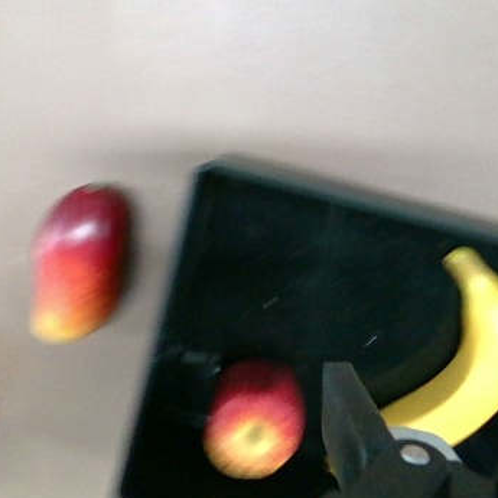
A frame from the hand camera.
When the apple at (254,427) is pulled away from the yellow banana, which side of the apple goes last, left or right?
[1] right
[2] left
1
Suppose the planner mirrors the frame horizontally. Which side, left or right, holds the yellow banana?
[1] left
[2] right
1
